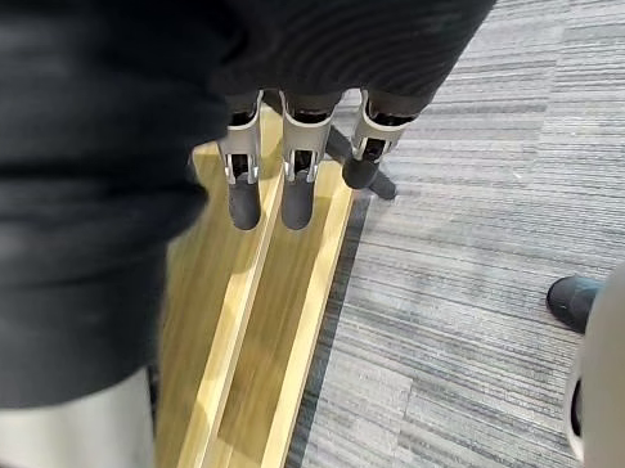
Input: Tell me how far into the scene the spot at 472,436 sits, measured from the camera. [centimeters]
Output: 51 centimeters
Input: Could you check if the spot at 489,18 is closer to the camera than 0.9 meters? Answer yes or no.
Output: Yes
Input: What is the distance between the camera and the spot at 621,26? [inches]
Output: 20 inches
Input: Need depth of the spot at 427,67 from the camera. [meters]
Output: 0.08 meters
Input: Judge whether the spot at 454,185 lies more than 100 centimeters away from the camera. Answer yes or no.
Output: No
